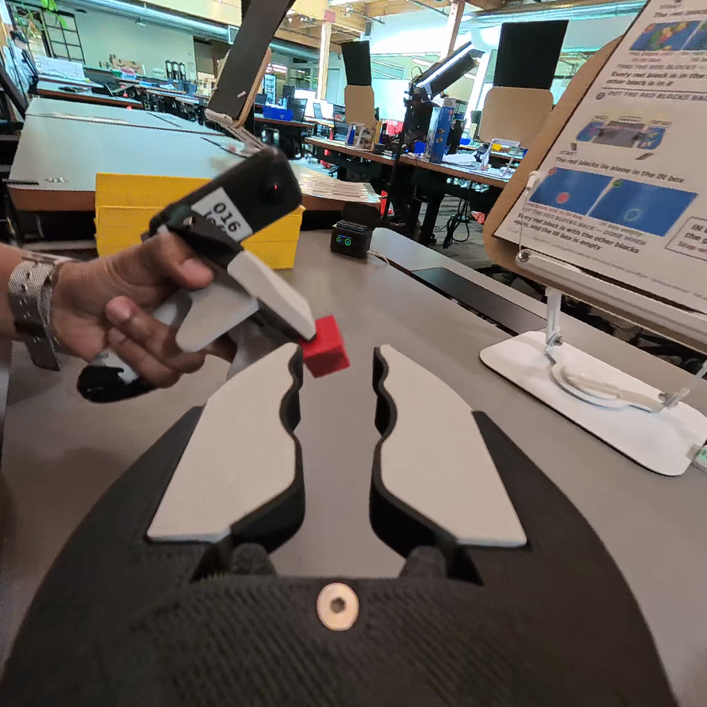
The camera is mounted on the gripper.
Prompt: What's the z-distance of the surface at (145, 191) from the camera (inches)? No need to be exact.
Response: Roughly 24 in.

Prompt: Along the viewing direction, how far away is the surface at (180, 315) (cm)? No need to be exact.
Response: Roughly 21 cm.

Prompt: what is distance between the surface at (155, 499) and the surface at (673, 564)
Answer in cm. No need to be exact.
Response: Roughly 36 cm.

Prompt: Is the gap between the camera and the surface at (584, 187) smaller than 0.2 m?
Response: No.

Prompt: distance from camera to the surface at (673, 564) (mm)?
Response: Roughly 258 mm.

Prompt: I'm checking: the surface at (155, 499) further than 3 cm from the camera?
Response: Yes.

